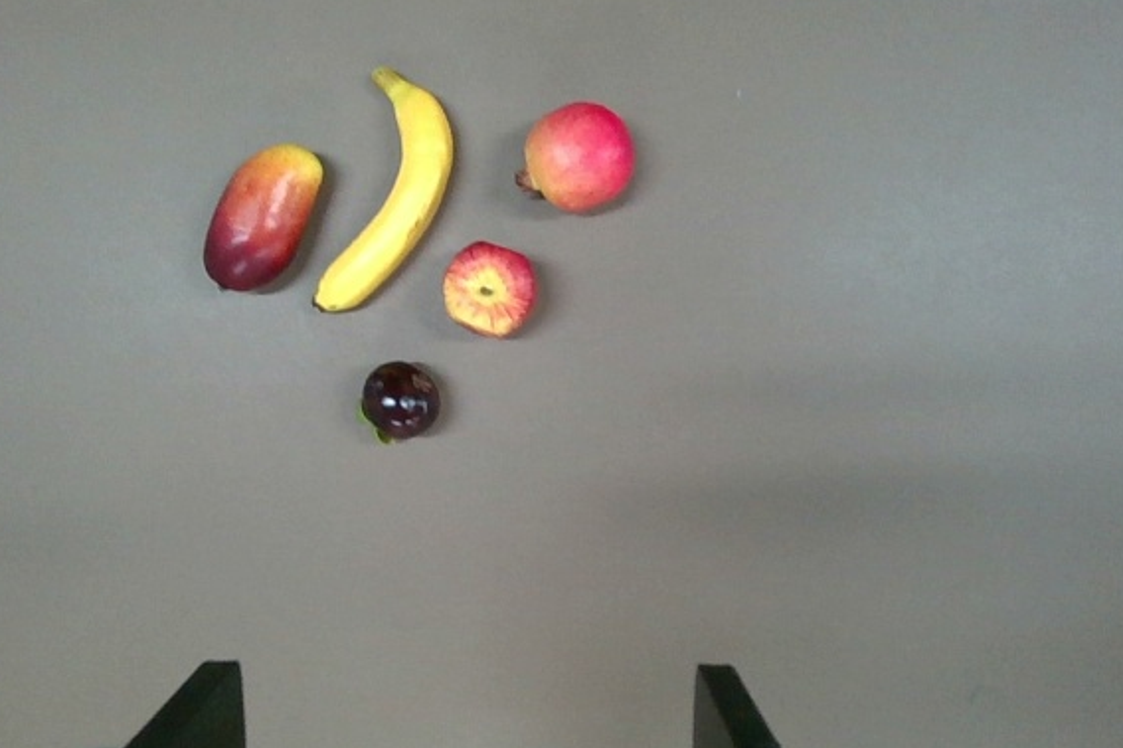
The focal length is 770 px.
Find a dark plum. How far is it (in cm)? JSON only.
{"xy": [402, 398], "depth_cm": 57.4}
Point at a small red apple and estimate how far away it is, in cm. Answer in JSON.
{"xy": [487, 289], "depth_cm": 55.3}
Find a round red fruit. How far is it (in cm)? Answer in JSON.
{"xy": [576, 155], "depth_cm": 52.8}
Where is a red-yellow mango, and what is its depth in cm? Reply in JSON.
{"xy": [259, 216], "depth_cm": 56.2}
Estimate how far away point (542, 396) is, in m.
0.622
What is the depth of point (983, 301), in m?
0.595
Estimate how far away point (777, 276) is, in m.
0.601
